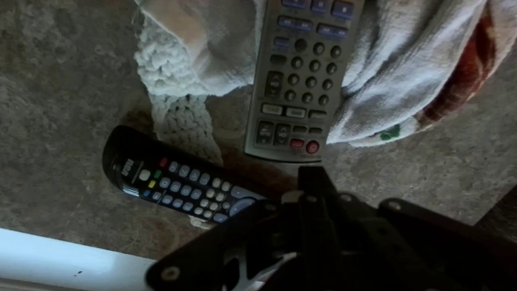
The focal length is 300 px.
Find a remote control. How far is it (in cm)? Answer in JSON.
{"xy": [309, 27], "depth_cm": 15.0}
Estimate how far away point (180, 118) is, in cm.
22.4
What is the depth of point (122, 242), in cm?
28.7
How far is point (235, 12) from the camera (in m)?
0.17
